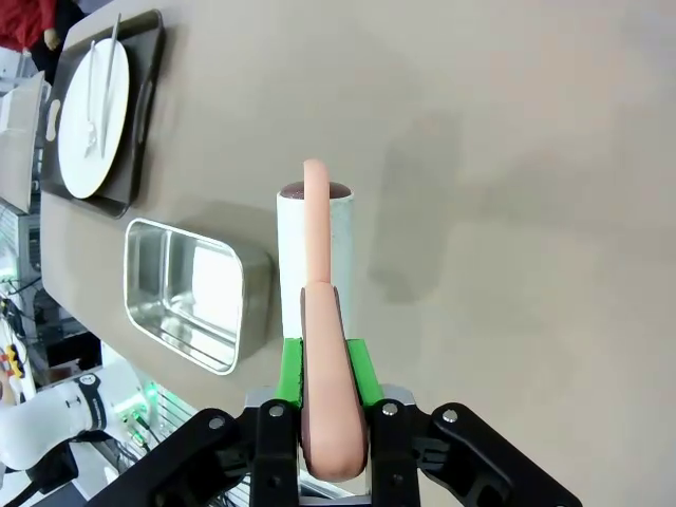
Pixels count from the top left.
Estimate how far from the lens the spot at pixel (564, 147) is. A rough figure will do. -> The spot at pixel (564, 147) sits about 23 centimetres away.
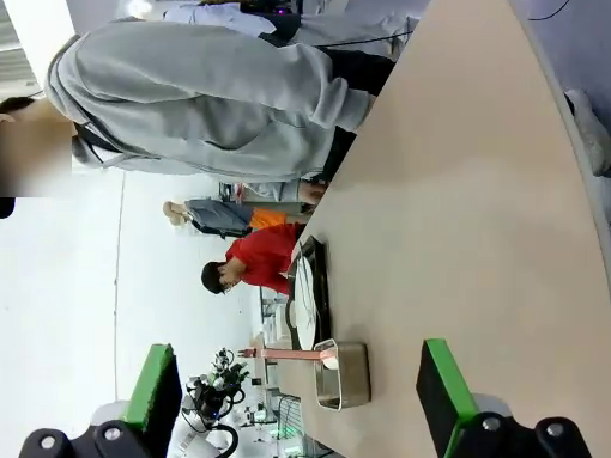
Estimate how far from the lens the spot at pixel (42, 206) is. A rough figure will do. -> The spot at pixel (42, 206) sits about 465 centimetres away.
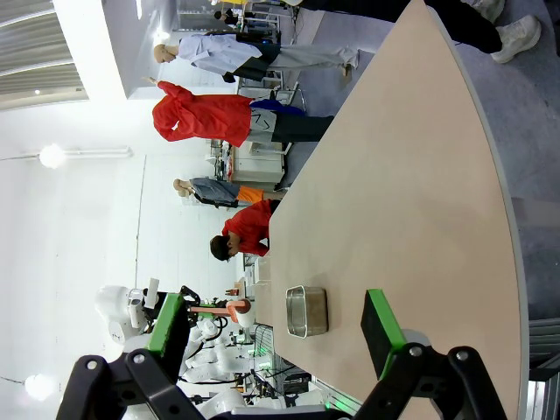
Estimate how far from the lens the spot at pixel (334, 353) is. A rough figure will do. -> The spot at pixel (334, 353) sits about 64 centimetres away.
